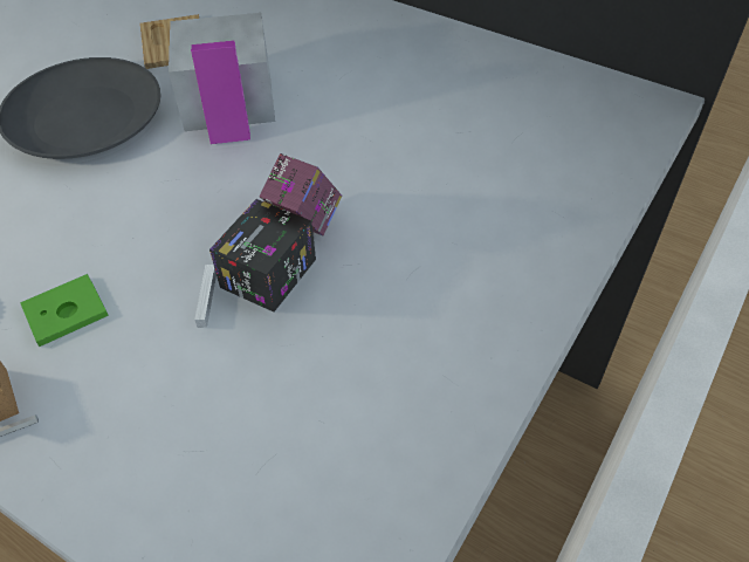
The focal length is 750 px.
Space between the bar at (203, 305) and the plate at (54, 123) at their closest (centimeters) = 22.0
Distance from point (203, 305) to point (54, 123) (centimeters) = 37.1
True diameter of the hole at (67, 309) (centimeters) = 2.0
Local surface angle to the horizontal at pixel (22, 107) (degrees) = 24
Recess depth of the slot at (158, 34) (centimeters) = 0.6
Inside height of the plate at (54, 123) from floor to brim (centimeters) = 2.0
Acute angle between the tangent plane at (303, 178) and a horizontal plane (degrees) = 29
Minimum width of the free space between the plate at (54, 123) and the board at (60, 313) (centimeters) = 17.3
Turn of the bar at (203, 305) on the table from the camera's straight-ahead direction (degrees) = 1
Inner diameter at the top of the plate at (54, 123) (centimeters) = 18.8
